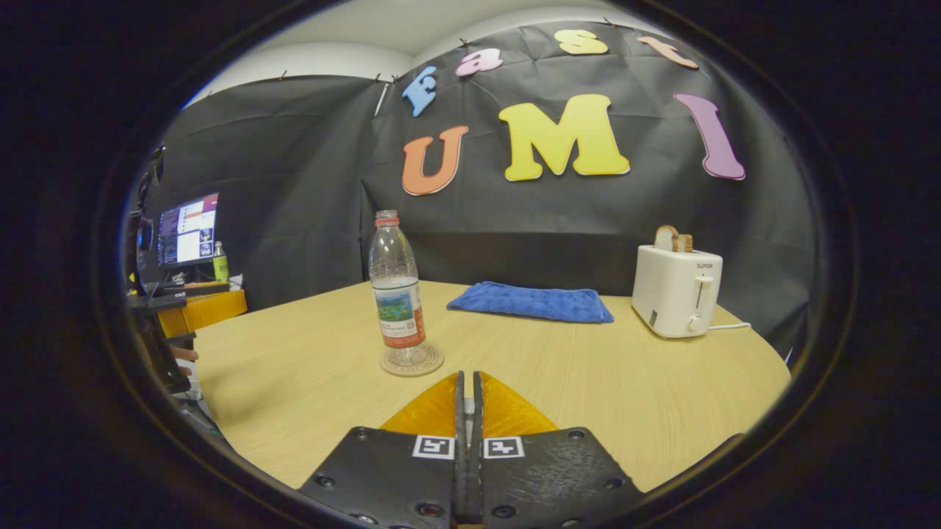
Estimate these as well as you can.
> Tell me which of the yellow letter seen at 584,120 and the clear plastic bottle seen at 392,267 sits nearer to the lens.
the clear plastic bottle
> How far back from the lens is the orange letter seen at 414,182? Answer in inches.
33.2 inches
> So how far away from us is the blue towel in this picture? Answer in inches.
18.6 inches
